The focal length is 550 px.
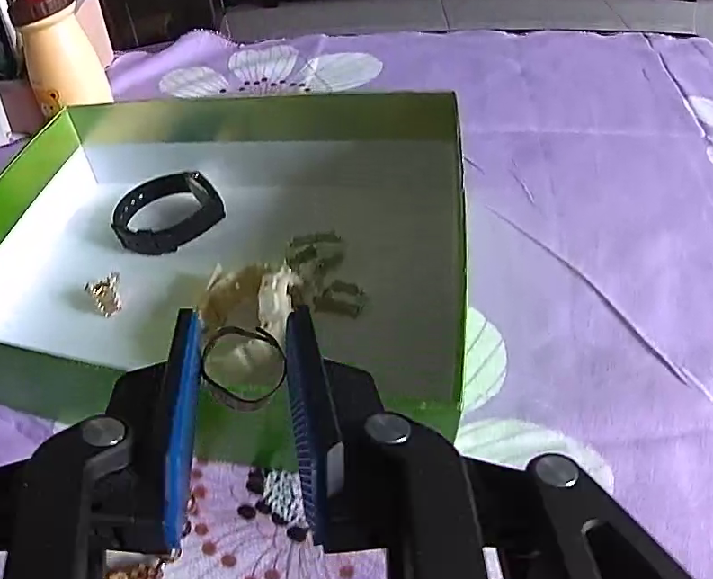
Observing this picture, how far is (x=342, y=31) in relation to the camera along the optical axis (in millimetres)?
1587

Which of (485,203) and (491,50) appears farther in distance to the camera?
(491,50)

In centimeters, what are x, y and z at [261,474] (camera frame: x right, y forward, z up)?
(-4.0, 24.0, -8.5)

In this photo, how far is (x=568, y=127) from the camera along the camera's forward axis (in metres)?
0.401

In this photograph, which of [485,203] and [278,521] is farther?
[485,203]

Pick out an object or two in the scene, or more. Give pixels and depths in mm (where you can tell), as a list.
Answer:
- black watch (169, 212)
- green box (40, 176): 326 mm
- dark metal ring (244, 369)

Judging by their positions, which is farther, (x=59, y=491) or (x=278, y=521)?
(x=278, y=521)

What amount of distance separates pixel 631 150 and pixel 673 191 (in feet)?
0.173

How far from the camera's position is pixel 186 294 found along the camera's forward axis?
1.028 feet

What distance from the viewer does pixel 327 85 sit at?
1.556 ft

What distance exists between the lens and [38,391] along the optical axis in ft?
0.745

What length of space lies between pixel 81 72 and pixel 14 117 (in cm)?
10.0

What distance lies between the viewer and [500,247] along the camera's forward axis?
0.324 m

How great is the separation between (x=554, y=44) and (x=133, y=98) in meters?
0.435

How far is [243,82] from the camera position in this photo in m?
0.492

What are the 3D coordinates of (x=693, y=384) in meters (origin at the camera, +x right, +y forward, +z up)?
(0.176, 0.247, -0.057)

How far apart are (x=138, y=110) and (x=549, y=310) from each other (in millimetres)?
289

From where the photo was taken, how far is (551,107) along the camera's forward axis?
0.421 meters
